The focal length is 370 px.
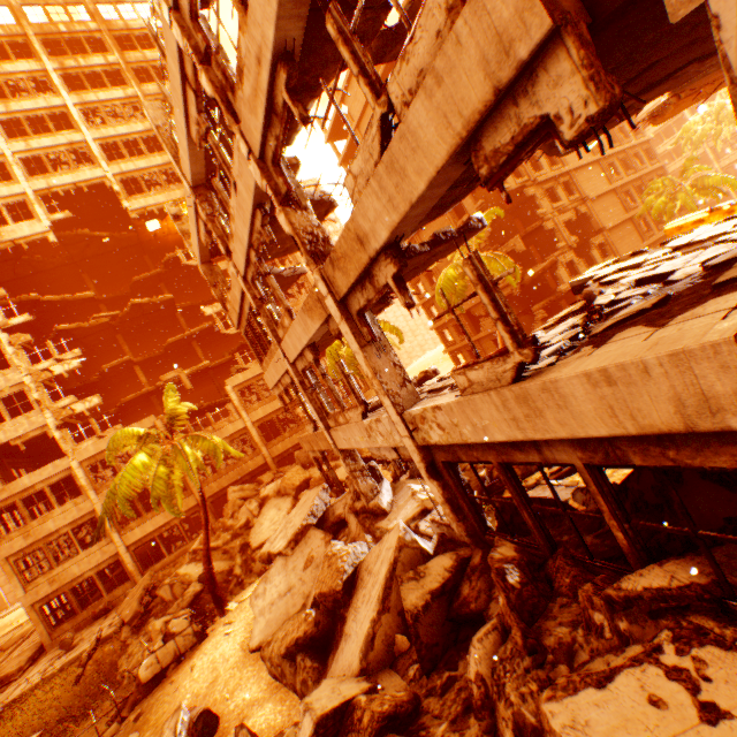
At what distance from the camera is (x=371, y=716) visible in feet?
15.1

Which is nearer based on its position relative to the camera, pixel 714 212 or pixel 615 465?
pixel 615 465

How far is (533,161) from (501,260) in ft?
57.2

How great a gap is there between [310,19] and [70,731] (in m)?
20.4

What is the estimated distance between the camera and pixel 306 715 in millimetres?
5172

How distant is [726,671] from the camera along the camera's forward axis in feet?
9.62

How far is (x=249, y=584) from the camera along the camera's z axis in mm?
16188

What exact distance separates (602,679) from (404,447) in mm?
4682

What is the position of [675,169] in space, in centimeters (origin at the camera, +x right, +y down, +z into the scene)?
(4289, -2776, 5150)

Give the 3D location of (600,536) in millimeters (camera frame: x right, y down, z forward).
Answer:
(3161, 2282, 5020)

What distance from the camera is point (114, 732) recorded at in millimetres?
10047

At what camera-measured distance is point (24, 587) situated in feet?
68.5

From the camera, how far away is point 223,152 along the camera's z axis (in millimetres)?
8539

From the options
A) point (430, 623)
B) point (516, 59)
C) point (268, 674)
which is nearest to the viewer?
point (516, 59)

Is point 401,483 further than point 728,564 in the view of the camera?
Yes

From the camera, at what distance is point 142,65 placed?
2997cm

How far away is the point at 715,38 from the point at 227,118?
23.5 feet

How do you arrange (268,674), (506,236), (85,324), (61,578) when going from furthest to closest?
(506,236)
(85,324)
(61,578)
(268,674)

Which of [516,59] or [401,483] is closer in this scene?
[516,59]

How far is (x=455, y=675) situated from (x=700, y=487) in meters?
4.02

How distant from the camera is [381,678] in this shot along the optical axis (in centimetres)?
590

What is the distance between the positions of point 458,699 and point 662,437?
4227mm

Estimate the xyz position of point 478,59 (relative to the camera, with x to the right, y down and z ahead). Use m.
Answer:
(0.85, -2.40, 2.86)
